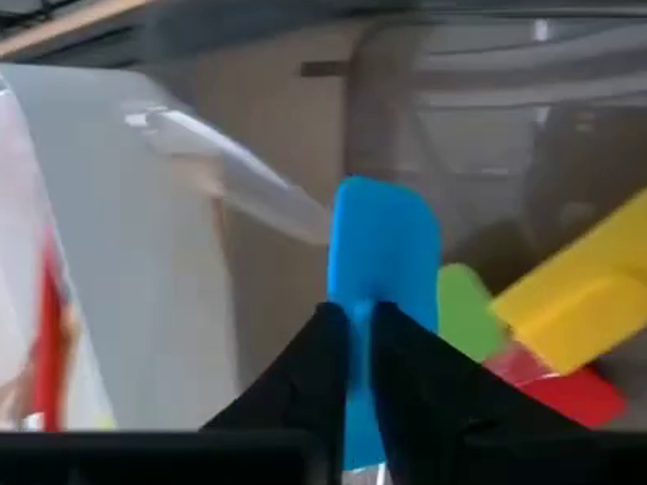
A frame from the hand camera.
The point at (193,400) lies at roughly 0.23 metres from the camera.
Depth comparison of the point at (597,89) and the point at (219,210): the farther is the point at (219,210).
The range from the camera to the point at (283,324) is 0.24 metres.
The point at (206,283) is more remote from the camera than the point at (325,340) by 0.15 metres.
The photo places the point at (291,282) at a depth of 0.23 metres.
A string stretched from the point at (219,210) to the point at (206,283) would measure 0.04 metres.
